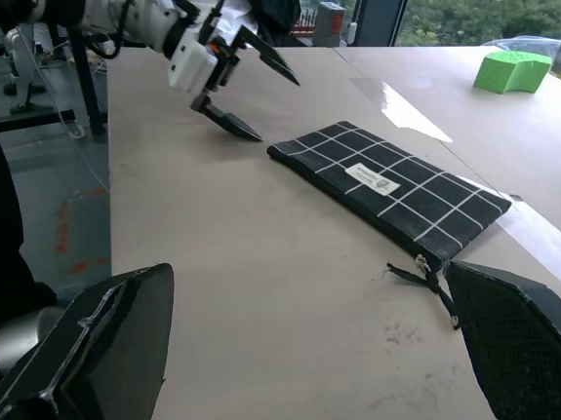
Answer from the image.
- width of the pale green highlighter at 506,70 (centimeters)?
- around 6.5 cm
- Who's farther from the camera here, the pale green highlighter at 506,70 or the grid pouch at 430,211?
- the pale green highlighter
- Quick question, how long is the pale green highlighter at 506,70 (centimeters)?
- around 11.1 cm
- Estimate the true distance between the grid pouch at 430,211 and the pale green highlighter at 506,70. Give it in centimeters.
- around 44.5 cm
